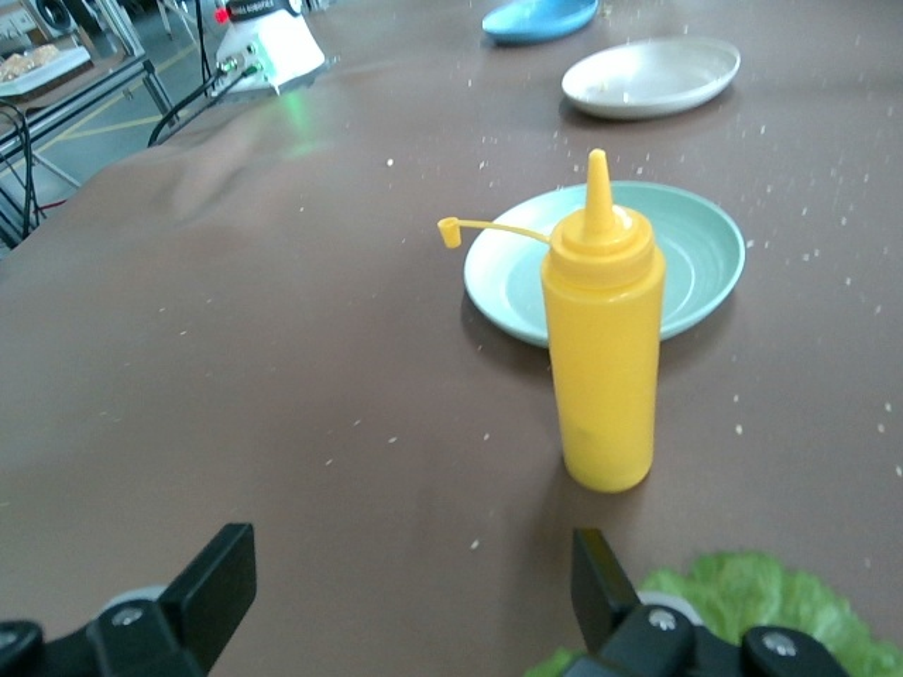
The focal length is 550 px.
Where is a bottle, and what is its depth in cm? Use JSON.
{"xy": [603, 264], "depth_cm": 19.3}
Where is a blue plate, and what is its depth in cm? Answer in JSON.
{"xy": [700, 240], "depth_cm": 40.7}
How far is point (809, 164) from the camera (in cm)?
47.3
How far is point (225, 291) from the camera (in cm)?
52.8
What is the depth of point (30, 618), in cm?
31.0
